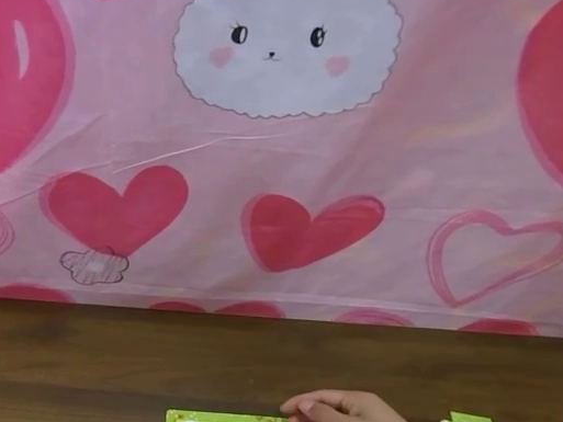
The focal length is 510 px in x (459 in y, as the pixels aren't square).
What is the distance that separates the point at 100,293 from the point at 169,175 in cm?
24.4

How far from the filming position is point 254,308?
0.708 meters

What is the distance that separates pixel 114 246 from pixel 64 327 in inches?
7.05

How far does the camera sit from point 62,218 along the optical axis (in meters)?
0.539

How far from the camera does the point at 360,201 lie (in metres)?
0.598

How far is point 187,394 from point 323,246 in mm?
252

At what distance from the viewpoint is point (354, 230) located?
628 mm

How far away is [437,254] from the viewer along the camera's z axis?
671 mm

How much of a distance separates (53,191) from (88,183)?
0.040m

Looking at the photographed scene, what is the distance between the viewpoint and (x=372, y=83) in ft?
1.592

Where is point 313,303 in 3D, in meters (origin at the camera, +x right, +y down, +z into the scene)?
(0.041, 0.137, 0.709)

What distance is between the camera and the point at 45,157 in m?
0.472

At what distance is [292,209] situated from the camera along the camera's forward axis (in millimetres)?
585

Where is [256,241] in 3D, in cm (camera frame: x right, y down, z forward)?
(-2.9, 3.9, 61.2)

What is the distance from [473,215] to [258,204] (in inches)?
9.03

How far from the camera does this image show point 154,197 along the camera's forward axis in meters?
0.544

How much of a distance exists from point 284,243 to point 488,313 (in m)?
0.303

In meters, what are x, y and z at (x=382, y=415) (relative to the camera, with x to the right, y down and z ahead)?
(0.091, 0.207, 0.490)
